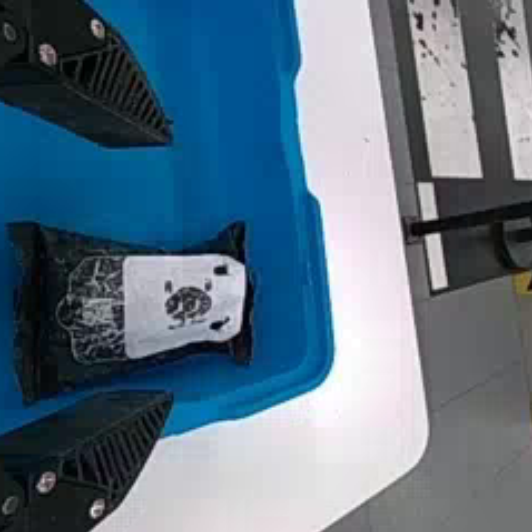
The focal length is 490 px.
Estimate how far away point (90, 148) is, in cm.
28.5
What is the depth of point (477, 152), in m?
2.141
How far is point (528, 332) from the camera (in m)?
2.215
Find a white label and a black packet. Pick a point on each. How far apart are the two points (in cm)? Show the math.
White label: pixel (185, 290), depth ≈ 26.1 cm
Black packet: pixel (72, 350), depth ≈ 24.2 cm
Difference in the image plane ≈ 5.9 cm
Depth difference = 26.1 - 24.2 = 1.9 cm
Total distance = sqrt(difference in the image plane^2 + depth difference^2) = sqrt(5.9^2 + 1.9^2) = 6.2 cm
